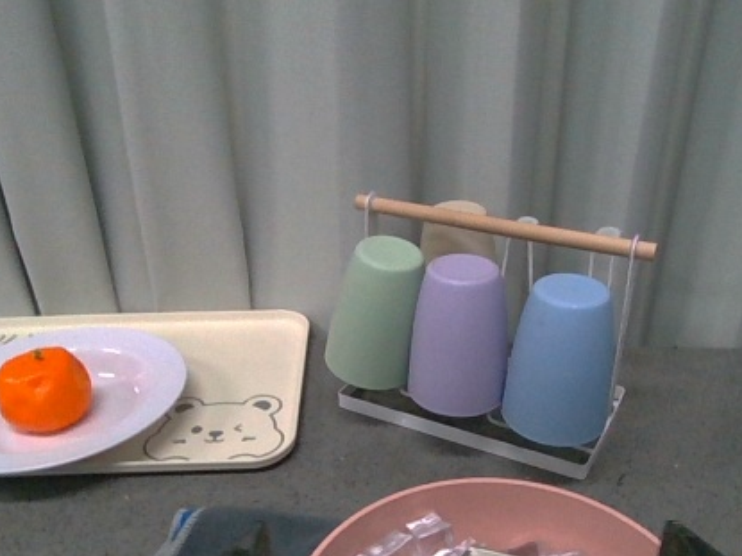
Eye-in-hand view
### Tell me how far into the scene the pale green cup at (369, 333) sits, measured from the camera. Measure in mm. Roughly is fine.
Roughly 558 millimeters

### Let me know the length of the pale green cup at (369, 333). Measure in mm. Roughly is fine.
Roughly 122 millimeters

